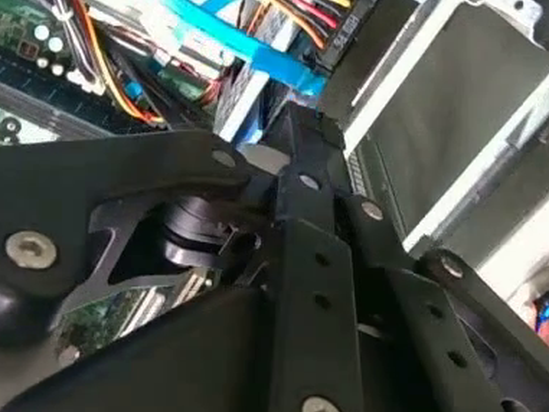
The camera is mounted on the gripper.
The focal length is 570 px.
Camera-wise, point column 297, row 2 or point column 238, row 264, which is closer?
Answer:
Point column 238, row 264 is closer to the camera.
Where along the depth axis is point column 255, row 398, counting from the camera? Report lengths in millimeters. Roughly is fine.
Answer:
The camera is 69 mm from point column 255, row 398.
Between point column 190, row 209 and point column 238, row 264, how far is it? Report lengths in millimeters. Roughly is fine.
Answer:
About 13 mm, straight-line.
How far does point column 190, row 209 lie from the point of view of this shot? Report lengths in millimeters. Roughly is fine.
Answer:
107 mm or so.
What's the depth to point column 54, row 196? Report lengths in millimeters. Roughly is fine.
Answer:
It's roughly 81 mm from the lens.
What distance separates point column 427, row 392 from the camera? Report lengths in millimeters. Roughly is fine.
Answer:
Approximately 80 mm.
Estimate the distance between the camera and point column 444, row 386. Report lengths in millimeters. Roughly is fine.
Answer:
I'd say 79 mm.
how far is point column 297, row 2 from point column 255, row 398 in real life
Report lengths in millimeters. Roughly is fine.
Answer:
approx 138 mm
